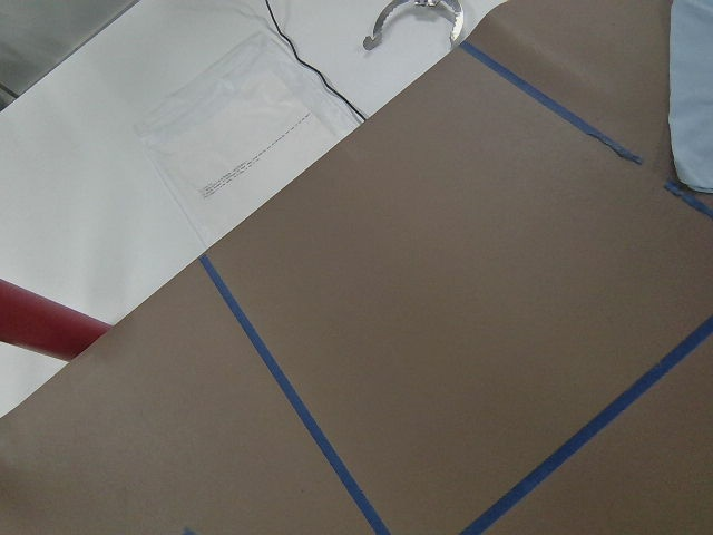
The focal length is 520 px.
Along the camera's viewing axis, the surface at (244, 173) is 30.7 inches out.
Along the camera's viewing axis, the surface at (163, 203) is 31.6 inches out.
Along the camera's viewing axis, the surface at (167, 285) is 23.8 inches out.
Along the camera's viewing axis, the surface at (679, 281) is 17.8 inches out.
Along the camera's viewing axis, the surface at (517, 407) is 17.7 inches out.
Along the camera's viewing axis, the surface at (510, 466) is 17.1 inches out.
